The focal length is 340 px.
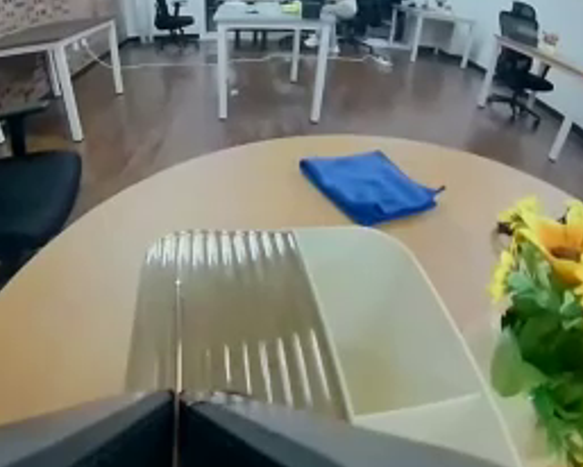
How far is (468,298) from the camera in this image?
1.091 ft

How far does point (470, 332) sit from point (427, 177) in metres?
0.260

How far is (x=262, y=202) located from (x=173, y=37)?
223.00 inches

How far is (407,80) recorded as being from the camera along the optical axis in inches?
150.50

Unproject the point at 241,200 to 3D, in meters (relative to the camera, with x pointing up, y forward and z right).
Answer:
(0.039, 0.409, -0.058)

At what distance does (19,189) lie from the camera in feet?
2.723

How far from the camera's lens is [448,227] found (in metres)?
0.417

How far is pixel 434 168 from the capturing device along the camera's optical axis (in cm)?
52.8

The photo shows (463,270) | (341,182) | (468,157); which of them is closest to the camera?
(463,270)

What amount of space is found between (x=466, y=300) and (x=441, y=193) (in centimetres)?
18.7

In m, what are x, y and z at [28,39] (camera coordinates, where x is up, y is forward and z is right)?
(1.437, 1.746, -1.776)

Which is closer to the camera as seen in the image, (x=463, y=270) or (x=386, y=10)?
(x=463, y=270)

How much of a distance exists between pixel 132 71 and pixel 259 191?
160.13 inches

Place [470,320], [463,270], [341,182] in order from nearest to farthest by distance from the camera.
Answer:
1. [470,320]
2. [463,270]
3. [341,182]

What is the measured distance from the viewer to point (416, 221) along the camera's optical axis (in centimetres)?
41.9

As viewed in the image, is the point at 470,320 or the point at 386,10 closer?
the point at 470,320

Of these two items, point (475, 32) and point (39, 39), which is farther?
point (475, 32)

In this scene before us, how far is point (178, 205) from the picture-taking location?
0.389m

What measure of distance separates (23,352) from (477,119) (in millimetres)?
3706

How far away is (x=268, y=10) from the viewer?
222.0 centimetres

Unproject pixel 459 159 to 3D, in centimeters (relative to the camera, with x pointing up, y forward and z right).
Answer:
(11.6, 56.5, 27.7)

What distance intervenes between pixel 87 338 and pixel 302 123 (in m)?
2.509

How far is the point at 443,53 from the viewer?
202.19 inches
